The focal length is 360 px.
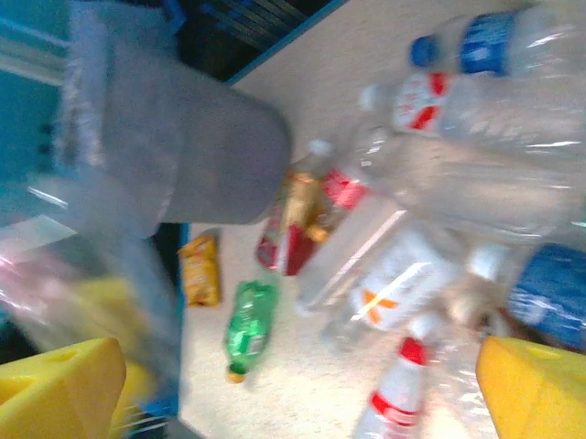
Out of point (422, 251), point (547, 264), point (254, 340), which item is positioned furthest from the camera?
point (254, 340)

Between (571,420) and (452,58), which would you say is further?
(452,58)

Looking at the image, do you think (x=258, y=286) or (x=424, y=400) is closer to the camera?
(x=424, y=400)

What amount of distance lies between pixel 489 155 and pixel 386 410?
0.26 meters

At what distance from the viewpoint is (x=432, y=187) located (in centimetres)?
37.8

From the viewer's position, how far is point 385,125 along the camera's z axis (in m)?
0.38

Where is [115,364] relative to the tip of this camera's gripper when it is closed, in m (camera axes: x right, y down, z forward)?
(-0.047, 0.001, -0.003)

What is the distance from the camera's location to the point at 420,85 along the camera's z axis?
33.1 centimetres

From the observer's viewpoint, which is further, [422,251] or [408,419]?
[408,419]

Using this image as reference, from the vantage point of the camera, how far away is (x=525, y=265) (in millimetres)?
253

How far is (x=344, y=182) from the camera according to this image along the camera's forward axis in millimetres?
395

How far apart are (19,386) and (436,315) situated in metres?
0.34

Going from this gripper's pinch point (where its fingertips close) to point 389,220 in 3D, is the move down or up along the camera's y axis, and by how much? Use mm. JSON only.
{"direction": "up", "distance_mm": 37}

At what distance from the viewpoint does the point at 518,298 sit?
0.832 ft

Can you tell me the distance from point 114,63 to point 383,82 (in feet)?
1.00

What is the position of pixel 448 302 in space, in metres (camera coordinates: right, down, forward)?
(0.152, 0.078, 0.353)

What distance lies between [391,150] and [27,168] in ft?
2.28

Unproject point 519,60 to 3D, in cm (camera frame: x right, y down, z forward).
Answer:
(17.8, -12.9, 28.0)

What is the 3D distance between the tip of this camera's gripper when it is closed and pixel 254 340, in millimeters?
468

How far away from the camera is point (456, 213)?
35.4cm

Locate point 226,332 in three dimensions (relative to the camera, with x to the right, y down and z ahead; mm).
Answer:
(-104, 167, 548)

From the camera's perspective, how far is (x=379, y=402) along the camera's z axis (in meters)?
0.35

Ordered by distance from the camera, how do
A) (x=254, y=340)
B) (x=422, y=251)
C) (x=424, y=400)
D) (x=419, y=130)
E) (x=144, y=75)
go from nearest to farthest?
(x=422, y=251)
(x=419, y=130)
(x=424, y=400)
(x=144, y=75)
(x=254, y=340)

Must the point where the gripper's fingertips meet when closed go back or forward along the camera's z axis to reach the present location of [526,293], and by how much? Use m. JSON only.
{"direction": "forward", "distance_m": 0.155}

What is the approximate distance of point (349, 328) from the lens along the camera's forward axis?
14.73 inches

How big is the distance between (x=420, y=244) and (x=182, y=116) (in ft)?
0.98

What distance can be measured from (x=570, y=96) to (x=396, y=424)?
1.028 feet
